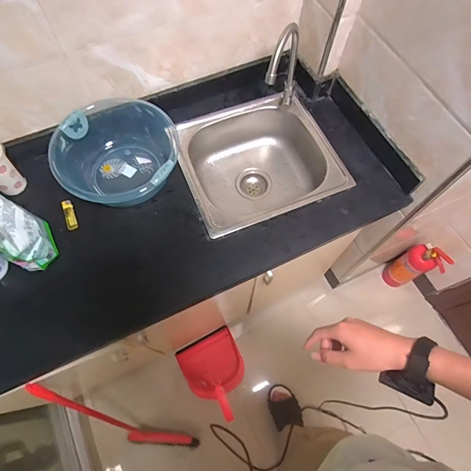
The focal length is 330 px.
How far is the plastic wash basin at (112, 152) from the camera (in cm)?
80.3
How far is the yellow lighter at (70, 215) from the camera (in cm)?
79.5
